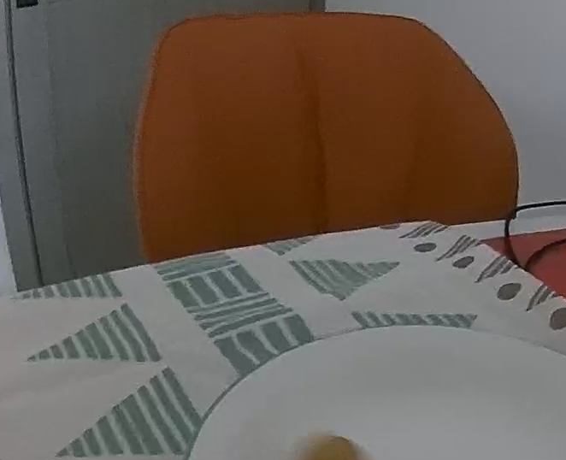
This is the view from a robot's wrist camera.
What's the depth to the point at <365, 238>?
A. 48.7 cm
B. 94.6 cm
A
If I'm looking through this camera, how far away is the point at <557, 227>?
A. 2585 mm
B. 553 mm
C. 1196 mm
B
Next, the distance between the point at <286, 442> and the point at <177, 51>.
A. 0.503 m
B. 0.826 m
A
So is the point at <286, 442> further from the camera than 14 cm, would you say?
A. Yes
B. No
A
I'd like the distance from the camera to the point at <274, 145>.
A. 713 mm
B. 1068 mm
A
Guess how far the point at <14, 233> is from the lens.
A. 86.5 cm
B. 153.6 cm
B
